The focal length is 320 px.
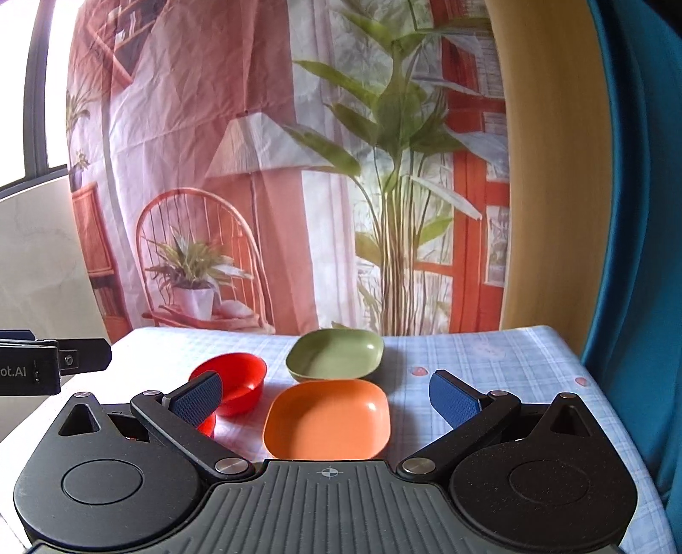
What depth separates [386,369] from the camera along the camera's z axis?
1.605 ft

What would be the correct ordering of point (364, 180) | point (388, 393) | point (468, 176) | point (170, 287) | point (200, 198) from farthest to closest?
point (170, 287) > point (200, 198) > point (364, 180) > point (468, 176) > point (388, 393)

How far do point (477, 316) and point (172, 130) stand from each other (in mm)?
789

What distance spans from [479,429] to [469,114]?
1.843 feet

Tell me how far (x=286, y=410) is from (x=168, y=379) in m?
0.244

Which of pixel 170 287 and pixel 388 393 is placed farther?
pixel 170 287

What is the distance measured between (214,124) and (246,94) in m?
0.099

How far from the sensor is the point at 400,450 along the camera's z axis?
331 millimetres

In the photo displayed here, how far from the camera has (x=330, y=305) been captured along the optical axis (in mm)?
686

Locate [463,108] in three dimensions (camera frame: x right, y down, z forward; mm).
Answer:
(235, -331, 451)

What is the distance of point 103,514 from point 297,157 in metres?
0.617

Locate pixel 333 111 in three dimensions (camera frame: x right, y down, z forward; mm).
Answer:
(8, -342, 517)

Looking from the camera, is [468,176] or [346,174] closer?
[468,176]

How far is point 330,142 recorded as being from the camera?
1.787 feet

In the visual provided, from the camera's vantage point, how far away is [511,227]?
509 millimetres

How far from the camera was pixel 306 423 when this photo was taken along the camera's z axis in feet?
1.267

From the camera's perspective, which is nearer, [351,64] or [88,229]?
[351,64]

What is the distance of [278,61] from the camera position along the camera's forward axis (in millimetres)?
495

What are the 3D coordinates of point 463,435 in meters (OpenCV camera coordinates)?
(0.032, 0.033, 0.066)

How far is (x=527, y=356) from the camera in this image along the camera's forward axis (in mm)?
455

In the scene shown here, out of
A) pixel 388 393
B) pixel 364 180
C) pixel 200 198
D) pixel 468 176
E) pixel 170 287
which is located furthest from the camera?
pixel 170 287

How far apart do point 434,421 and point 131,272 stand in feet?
2.922

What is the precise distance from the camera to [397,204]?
558mm
